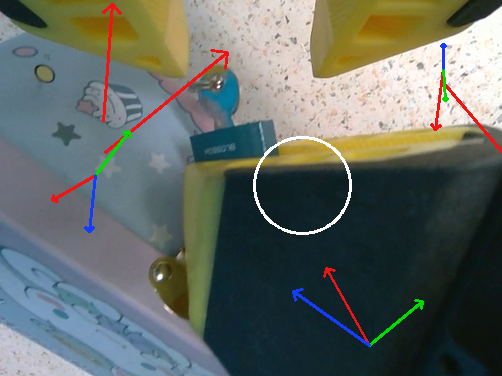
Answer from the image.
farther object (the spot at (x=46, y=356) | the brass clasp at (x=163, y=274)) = the spot at (x=46, y=356)
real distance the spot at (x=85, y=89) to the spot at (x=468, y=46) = 184 mm
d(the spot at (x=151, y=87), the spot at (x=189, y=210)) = 73 mm
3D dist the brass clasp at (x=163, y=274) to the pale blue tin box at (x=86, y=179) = 35 mm
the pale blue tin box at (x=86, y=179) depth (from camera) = 93 mm
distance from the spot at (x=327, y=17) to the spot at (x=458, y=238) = 61 mm
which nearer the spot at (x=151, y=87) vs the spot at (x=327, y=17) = the spot at (x=327, y=17)
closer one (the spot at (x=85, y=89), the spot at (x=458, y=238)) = the spot at (x=458, y=238)
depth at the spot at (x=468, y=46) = 171 mm
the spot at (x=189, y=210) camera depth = 74 mm
